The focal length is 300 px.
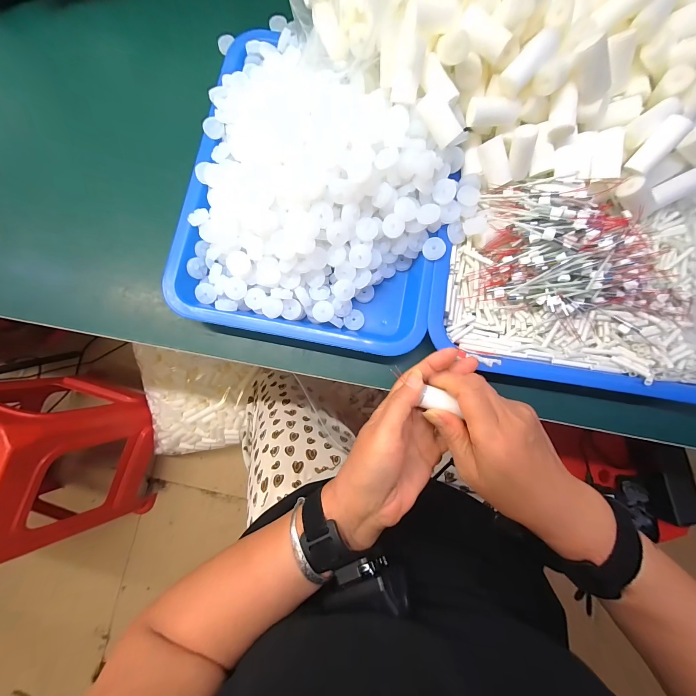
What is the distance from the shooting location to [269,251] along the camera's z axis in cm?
27.6

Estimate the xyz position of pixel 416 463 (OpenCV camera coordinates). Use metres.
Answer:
(0.060, 0.101, 0.259)

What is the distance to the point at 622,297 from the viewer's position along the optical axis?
270mm

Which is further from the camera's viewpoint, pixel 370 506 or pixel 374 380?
pixel 374 380

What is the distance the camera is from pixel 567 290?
268 millimetres

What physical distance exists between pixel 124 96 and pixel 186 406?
686mm

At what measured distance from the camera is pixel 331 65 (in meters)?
0.278

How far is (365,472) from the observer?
0.225 metres

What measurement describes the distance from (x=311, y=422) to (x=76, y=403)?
3.524 feet

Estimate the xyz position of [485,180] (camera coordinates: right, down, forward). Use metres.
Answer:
(0.131, -0.160, 0.283)

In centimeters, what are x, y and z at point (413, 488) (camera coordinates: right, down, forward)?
(5.5, 11.8, 25.0)

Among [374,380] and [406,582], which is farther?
[374,380]

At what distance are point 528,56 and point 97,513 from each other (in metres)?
1.248

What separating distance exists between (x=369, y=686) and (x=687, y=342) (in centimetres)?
38.3

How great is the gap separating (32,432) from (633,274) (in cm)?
101.2

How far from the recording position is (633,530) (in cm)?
22.4

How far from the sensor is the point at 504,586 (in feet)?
0.988

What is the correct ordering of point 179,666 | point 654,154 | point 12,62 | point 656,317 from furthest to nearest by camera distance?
point 12,62 → point 656,317 → point 654,154 → point 179,666

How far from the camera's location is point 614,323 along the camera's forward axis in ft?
0.913

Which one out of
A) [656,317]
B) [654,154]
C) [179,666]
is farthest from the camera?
[656,317]

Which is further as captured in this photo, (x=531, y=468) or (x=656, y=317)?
(x=656, y=317)

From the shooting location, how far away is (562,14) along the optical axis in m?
0.235

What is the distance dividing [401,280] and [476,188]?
0.110 meters
